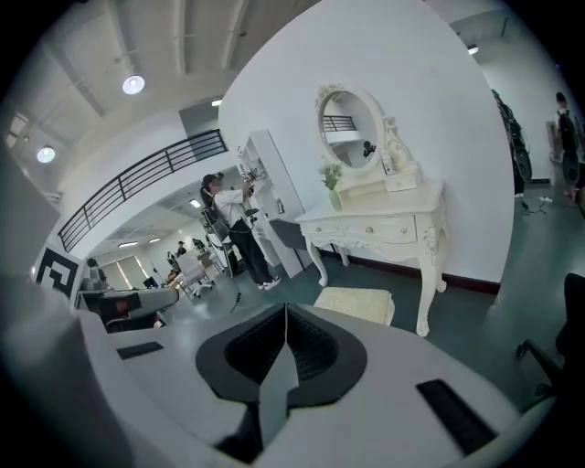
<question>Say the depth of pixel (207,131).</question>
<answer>304 centimeters.</answer>
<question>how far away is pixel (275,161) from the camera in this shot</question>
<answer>162 centimeters.</answer>
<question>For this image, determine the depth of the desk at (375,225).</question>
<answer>57 centimeters.</answer>
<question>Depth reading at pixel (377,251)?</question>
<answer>62 centimeters.</answer>
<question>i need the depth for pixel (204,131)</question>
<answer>304 centimeters.</answer>
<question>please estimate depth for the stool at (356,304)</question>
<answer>56 centimeters.</answer>
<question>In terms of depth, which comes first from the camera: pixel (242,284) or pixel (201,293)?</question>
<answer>Pixel (242,284).</answer>
